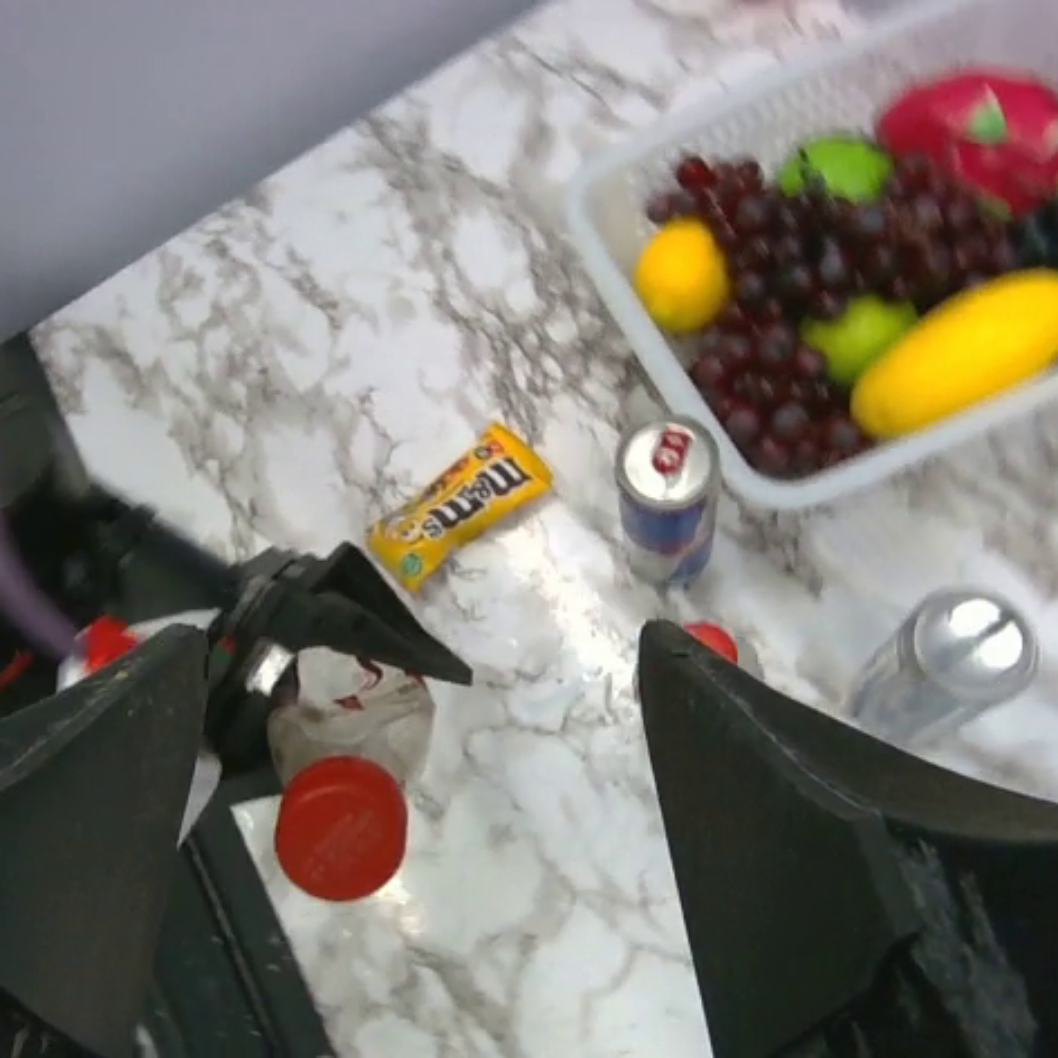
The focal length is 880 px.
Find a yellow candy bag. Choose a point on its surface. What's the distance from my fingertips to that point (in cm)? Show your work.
Where the fingertips would meet: pixel (420, 641), depth: about 14.9 cm
Yellow candy bag: pixel (456, 505), depth: about 57.3 cm
Forward = object depth - fingertip depth = 57.3 - 14.9 = 42.4 cm
Right of the fingertips: about 0.6 cm
Down from the fingertips: about -3.2 cm
Straight-line distance = sqrt(forward^2 + right^2 + down^2) = sqrt(42.4^2 + 0.6^2 + (-3.2)^2) = 42.5 cm
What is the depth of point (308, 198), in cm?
73.9
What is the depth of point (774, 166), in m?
0.581
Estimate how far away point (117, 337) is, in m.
0.729
